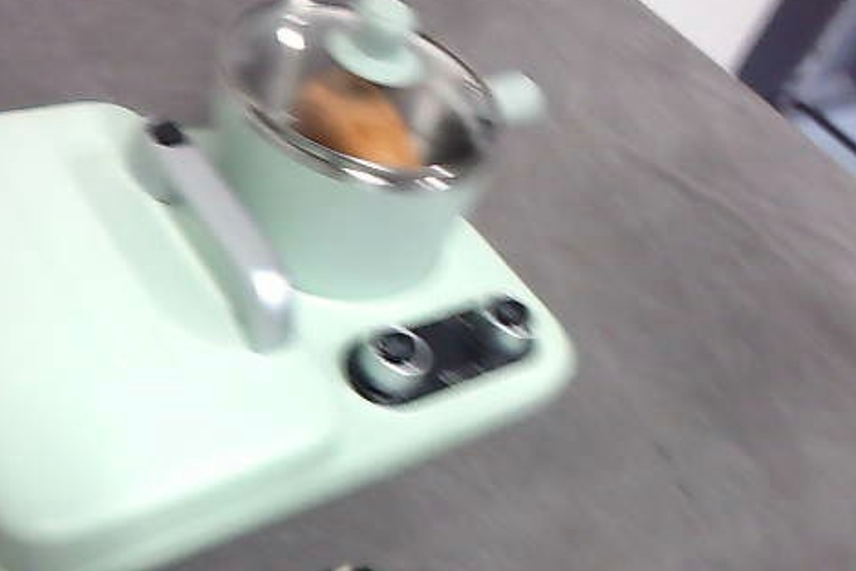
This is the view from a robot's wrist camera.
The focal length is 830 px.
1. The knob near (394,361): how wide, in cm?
3.8 centimetres
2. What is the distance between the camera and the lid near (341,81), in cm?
44.2 centimetres
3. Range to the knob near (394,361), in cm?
42.9 centimetres
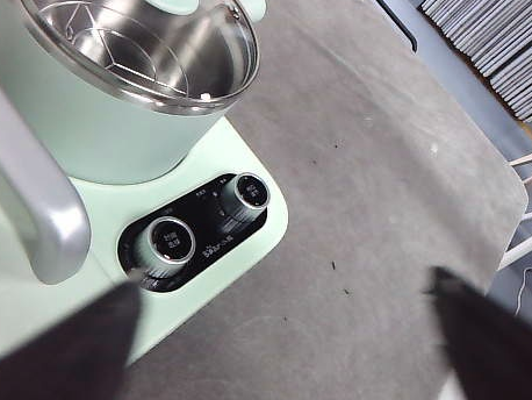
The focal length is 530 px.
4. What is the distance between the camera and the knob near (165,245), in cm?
31.7 centimetres
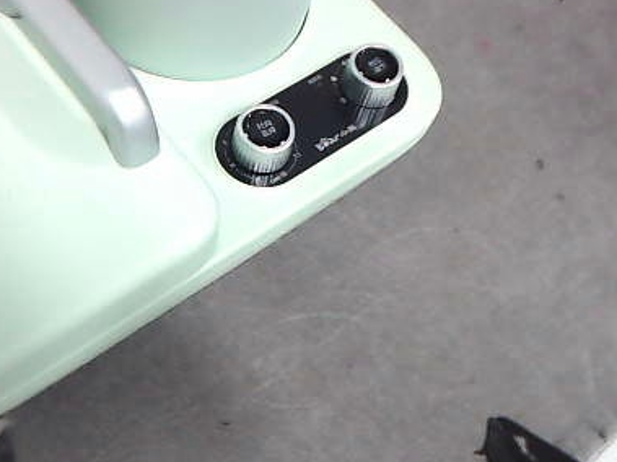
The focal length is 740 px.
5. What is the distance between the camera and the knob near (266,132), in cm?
39.7 centimetres
